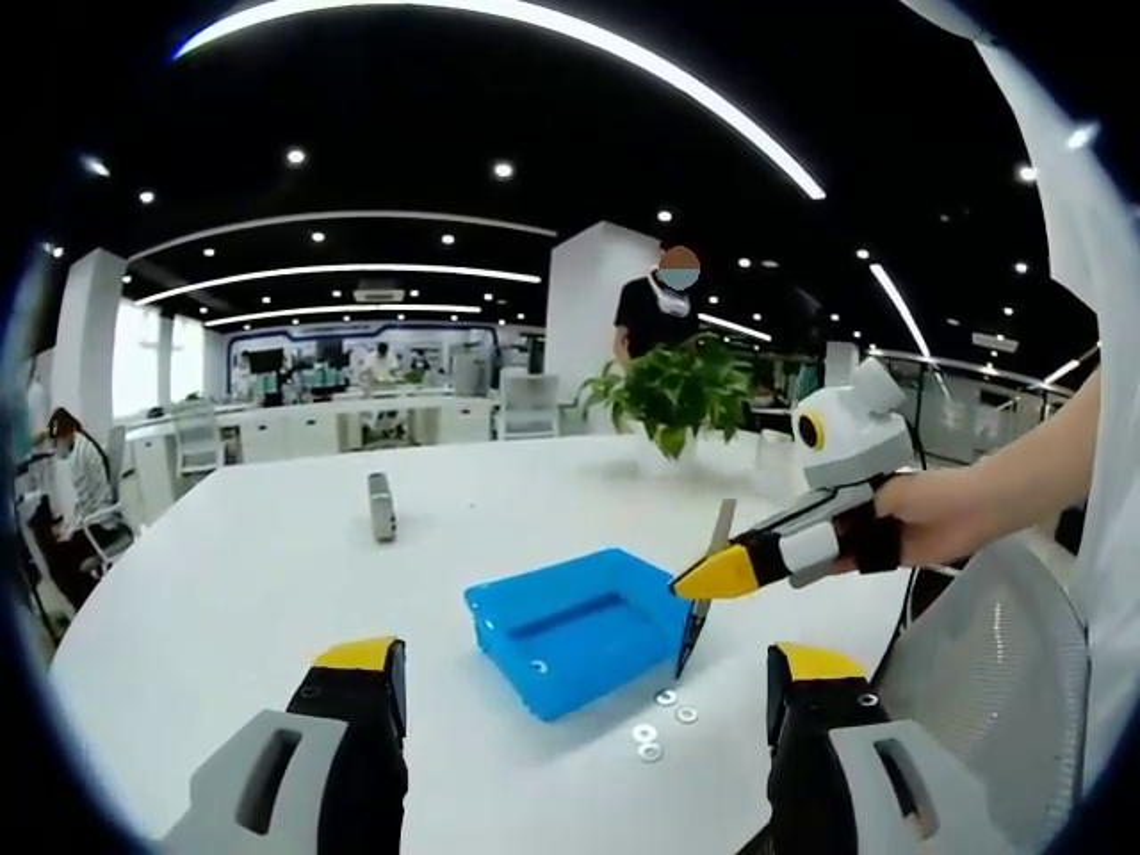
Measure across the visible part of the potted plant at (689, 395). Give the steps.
True span ≈ 32.2 cm
Edge pixels: (613, 419), (748, 378)
Apparent span = sqrt((748 - 613)^2 + (419 - 378)^2) = 141 px
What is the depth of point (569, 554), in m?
0.470
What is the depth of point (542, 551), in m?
0.474
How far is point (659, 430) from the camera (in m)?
0.786
